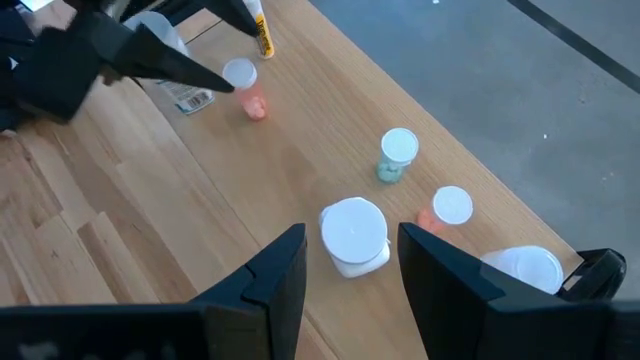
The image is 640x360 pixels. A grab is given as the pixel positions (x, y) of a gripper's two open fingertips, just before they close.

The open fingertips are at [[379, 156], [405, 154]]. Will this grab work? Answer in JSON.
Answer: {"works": false, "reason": "too_narrow"}

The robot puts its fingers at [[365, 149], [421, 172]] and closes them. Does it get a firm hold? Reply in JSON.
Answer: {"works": true}

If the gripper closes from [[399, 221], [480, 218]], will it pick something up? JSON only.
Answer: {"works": true}

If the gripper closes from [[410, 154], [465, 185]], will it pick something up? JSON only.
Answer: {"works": false, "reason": "slips"}

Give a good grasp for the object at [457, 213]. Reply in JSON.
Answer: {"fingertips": [[420, 188], [459, 241]]}

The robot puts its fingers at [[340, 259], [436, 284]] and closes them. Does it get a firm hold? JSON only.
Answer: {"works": false, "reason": "finger_hits_object"}

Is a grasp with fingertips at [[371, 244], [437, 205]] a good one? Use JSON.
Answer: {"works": false, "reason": "finger_hits_object"}

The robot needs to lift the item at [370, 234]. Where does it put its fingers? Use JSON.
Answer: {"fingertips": [[309, 225], [401, 249]]}

